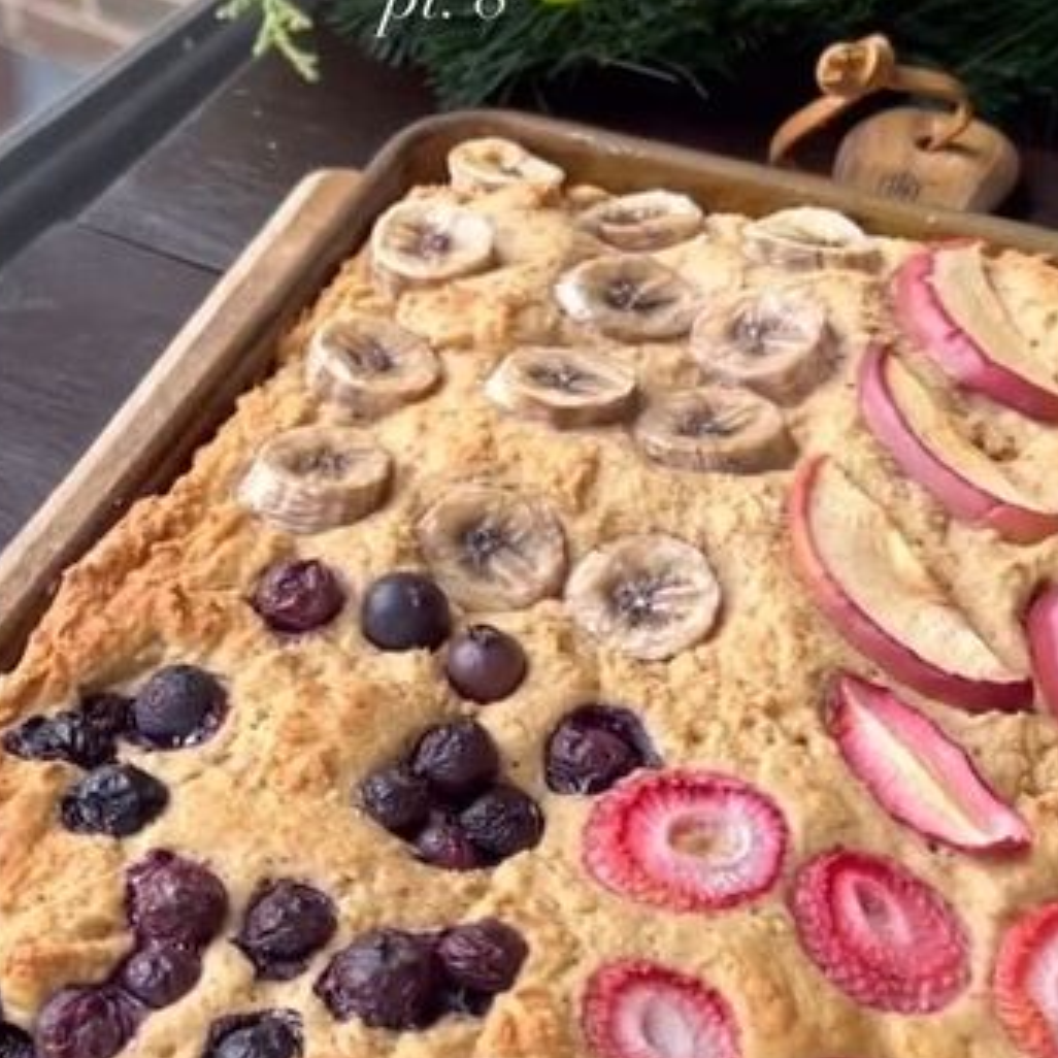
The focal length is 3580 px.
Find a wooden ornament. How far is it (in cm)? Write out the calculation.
Location: (904, 131)
Edges: (818, 85), (1013, 187)
Size in pixels = √((1013 - 818)² + (187 - 85)²) = 220 px
Physical size ≈ 5.6 cm
Depth = focal length · physical size / size in pixels = 3580 · 5.6 / 220 = 91.1 cm
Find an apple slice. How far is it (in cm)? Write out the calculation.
Location: (889, 595)
Edges: (793, 484), (991, 706)
Size in pixels = √((991 - 793)² + (706 - 484)²) = 297 px
Physical size ≈ 6.2 cm
Depth = focal length · physical size / size in pixels = 3580 · 6.2 / 297 = 74.7 cm
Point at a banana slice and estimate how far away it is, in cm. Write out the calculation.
Location: (716, 431)
Edges: (635, 425), (793, 440)
Size in pixels = √((793 - 635)² + (440 - 425)²) = 159 px
Physical size ≈ 3.4 cm
Depth = focal length · physical size / size in pixels = 3580 · 3.4 / 159 = 76.6 cm
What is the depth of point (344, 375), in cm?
78.8
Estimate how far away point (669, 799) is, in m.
0.710
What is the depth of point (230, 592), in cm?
75.0
